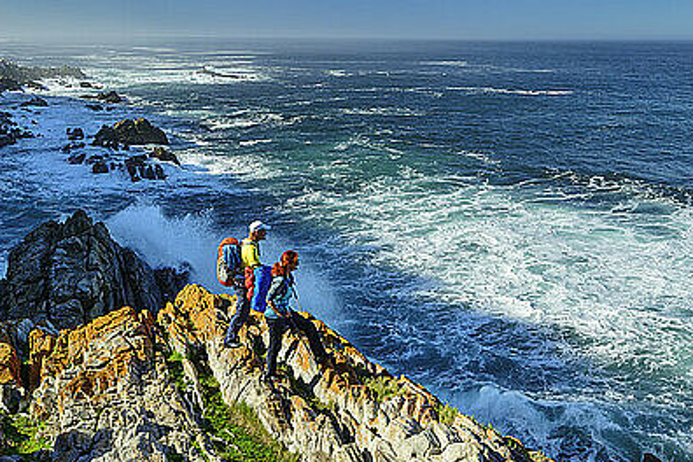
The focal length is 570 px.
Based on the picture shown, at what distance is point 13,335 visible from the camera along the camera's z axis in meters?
12.3

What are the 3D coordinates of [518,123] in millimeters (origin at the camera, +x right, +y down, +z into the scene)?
(16897, -10612, 55527)

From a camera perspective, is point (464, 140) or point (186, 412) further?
point (464, 140)

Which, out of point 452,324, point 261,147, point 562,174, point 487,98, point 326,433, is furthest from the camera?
point 487,98

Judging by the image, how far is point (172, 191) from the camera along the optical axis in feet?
112

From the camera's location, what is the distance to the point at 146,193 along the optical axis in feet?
111

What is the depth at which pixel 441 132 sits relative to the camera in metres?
51.8

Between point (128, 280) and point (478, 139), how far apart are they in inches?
1428

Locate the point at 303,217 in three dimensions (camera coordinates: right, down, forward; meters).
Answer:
(-2.22, -0.70, 29.16)

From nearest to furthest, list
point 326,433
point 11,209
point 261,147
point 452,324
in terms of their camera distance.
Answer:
point 326,433, point 452,324, point 11,209, point 261,147

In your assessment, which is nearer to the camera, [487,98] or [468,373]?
[468,373]

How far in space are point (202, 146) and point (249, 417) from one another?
41534 millimetres

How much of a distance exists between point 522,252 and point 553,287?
333cm

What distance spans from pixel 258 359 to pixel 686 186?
31568mm

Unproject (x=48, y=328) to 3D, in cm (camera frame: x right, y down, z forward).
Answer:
(-717, 232, 1357)

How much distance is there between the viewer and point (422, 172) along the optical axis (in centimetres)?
3785

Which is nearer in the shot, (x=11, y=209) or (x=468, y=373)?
(x=468, y=373)

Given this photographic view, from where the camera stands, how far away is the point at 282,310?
9.50m

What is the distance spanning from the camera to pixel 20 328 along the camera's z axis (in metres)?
12.7

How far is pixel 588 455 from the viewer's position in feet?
41.5

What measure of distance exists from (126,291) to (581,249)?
698 inches

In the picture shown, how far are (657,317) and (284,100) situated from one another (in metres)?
63.7

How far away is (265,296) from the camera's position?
947 centimetres
